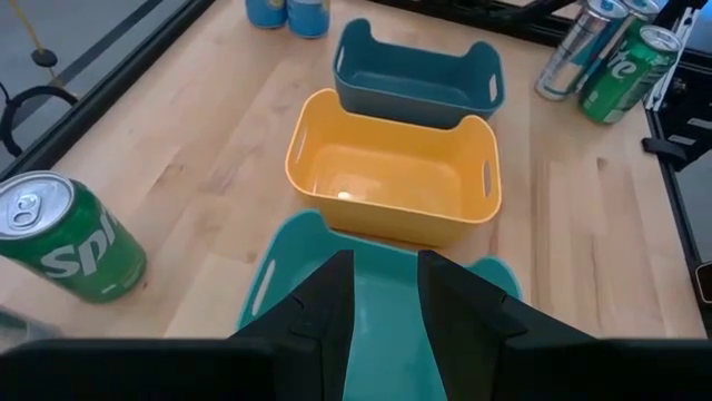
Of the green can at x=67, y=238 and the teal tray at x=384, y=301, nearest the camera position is the green can.
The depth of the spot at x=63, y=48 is 1.769 metres.
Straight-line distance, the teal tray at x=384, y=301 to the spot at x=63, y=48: 2.226 metres.
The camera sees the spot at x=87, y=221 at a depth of 0.257 metres.
